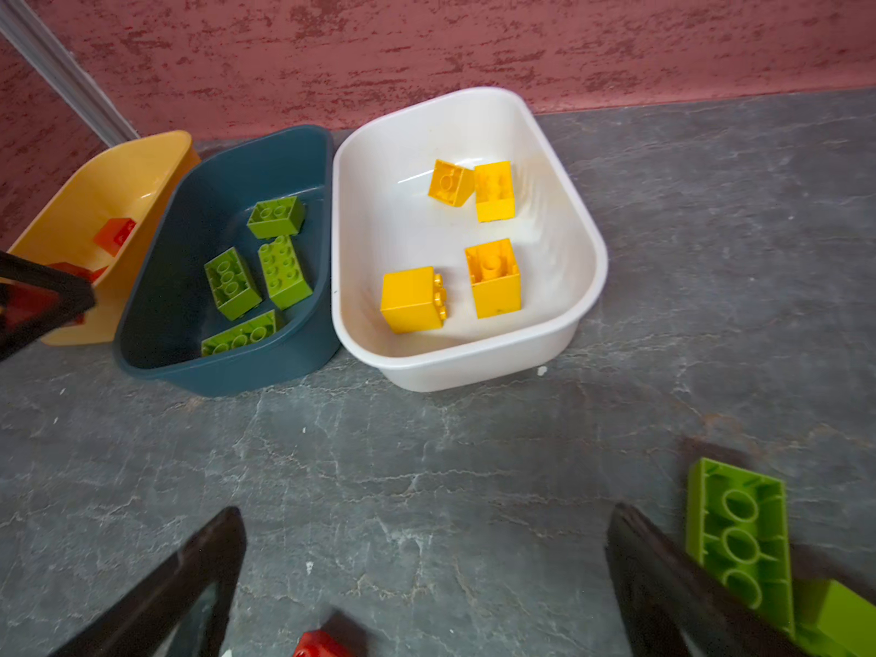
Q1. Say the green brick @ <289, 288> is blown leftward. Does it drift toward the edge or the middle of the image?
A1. The edge.

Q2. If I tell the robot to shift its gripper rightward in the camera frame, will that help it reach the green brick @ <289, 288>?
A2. No.

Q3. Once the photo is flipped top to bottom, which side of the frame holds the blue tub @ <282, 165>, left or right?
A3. Left.

